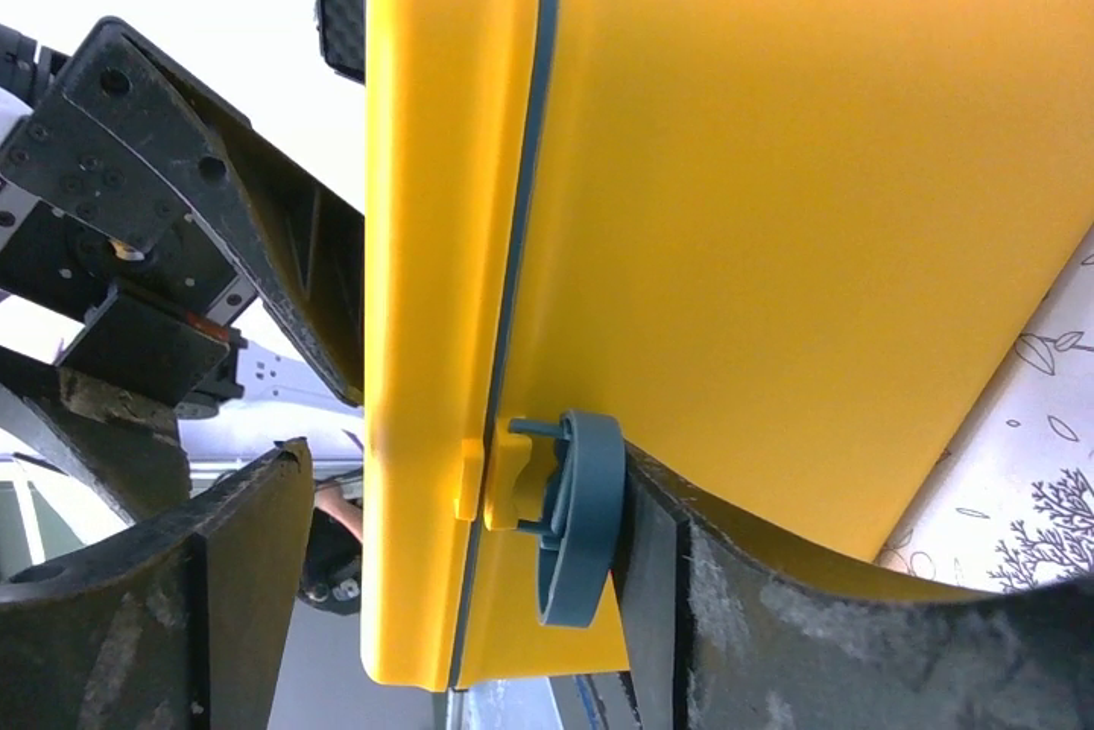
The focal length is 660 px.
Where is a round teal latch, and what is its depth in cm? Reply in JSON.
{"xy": [576, 528], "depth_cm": 12.0}
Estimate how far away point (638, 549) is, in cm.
11.1
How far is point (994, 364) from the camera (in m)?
0.156
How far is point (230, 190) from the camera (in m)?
0.190
